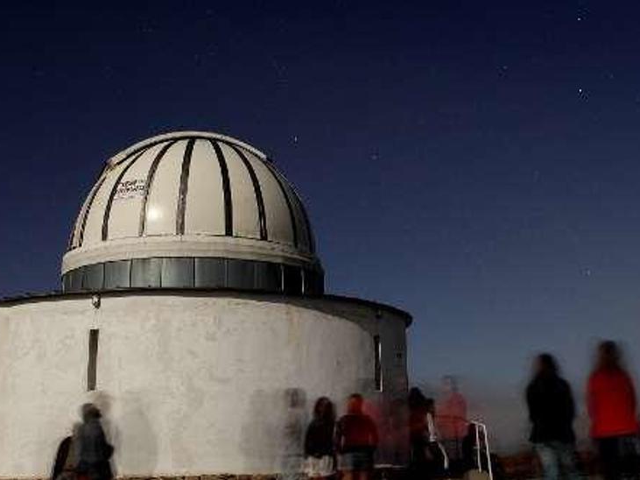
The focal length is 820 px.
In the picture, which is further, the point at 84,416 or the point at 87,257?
the point at 87,257

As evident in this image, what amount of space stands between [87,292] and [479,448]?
767cm

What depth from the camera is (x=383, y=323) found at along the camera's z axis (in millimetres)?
17064

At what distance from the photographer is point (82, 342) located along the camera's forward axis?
15004 mm

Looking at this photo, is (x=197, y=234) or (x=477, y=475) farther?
(x=197, y=234)

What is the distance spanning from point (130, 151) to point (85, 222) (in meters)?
2.02

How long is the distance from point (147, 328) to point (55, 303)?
190 centimetres

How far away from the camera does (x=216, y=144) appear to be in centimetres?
1914

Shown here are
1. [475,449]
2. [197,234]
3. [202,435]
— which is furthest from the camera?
[197,234]

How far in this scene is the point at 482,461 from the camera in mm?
12776

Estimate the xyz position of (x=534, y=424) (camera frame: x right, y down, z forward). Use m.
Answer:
(1.92, 1.66, 7.21)

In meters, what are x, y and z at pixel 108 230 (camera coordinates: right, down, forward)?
(-4.44, -0.19, 17.87)

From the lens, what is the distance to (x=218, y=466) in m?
14.2

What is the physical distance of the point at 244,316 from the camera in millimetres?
15112

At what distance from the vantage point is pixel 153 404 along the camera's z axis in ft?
47.0

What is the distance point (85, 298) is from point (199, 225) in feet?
9.81

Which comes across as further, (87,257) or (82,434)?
(87,257)

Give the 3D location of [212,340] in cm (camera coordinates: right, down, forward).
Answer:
(-189, 178, 1482)

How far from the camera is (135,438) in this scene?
558 inches

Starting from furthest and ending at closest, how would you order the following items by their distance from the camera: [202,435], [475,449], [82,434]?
[202,435] > [475,449] > [82,434]

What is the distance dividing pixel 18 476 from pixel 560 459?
10.7 m

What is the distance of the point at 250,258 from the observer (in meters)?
17.4

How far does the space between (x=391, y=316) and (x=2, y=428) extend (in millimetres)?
7647
